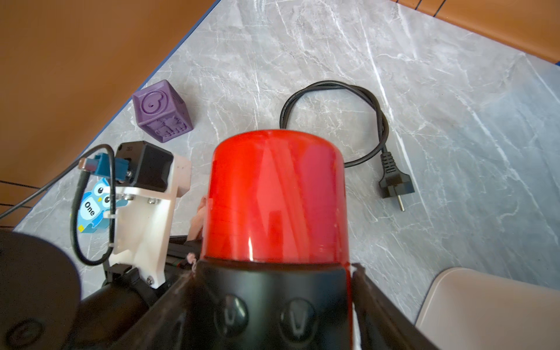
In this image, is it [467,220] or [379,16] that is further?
[379,16]

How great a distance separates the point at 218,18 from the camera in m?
0.394

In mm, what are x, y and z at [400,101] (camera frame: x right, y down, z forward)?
(201, -103, 312)

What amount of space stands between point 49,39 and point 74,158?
0.173 meters

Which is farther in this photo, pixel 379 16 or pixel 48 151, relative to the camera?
pixel 379 16

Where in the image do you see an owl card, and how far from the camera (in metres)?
(97, 206), 0.280 metres

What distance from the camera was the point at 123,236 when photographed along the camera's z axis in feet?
0.428

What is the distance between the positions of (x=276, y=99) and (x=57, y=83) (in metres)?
0.328

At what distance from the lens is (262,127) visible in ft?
1.041

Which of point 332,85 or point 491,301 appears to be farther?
point 332,85

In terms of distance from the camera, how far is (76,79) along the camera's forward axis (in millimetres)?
306

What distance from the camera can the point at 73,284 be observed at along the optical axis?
6.4cm

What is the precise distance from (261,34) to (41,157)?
42.4cm

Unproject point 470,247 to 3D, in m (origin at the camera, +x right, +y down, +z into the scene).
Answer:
(0.249, 0.090, 0.248)

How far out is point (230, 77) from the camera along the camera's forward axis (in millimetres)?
350

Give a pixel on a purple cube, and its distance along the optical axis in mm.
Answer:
[162, 115], 275 mm

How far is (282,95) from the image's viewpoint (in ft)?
1.088

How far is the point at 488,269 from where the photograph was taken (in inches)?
9.43

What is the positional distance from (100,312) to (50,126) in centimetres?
34.9
